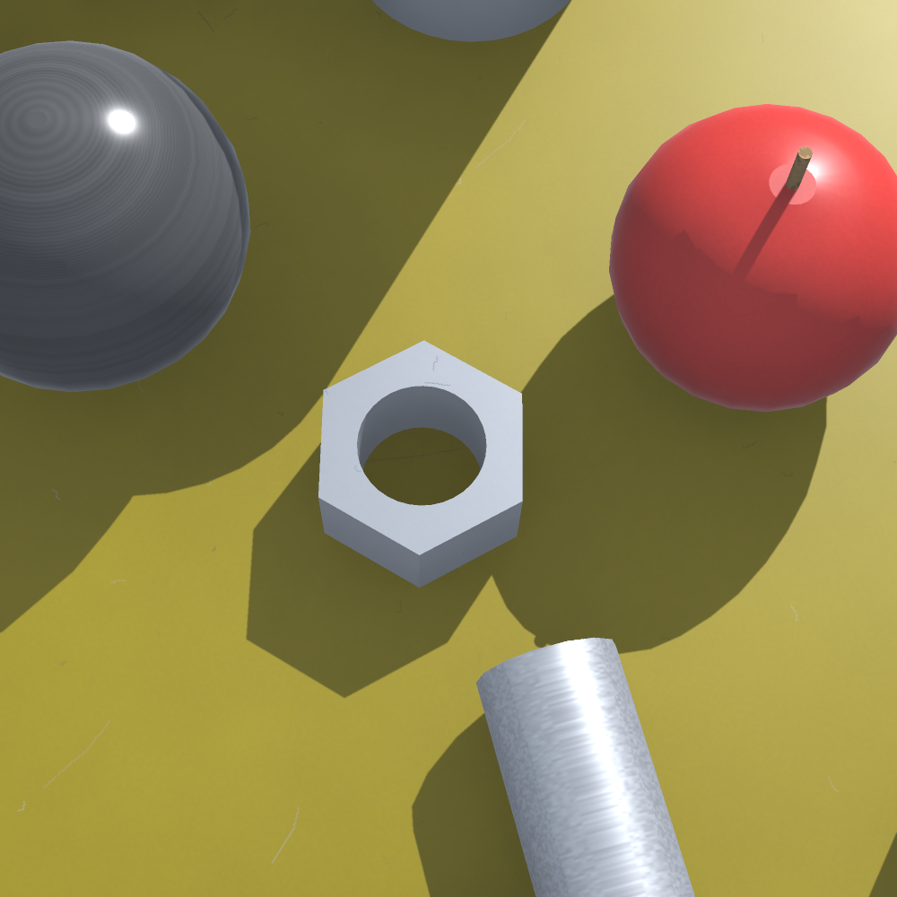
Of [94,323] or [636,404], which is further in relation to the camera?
[636,404]

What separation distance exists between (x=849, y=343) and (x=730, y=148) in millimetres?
42

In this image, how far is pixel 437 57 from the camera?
1.181 ft

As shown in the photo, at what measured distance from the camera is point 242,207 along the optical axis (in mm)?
299

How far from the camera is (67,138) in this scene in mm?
273

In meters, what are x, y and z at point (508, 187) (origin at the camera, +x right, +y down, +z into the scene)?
(0.013, -0.057, 0.347)

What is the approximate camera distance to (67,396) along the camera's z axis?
1.070 feet

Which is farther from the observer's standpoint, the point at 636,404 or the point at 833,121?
the point at 636,404

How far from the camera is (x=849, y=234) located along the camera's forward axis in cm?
28.3

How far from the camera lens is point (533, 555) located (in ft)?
1.031

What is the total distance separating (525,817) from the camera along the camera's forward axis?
0.905 ft

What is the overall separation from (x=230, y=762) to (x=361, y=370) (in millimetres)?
85

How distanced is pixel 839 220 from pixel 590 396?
6.8 centimetres

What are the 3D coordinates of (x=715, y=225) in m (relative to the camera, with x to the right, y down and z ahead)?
(0.048, -0.040, 0.284)

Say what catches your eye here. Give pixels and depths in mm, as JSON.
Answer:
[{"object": "ball", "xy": [110, 217], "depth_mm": 274}]

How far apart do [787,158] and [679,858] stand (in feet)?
0.414

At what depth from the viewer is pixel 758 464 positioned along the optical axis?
0.323 metres

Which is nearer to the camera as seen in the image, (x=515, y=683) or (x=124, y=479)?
(x=515, y=683)
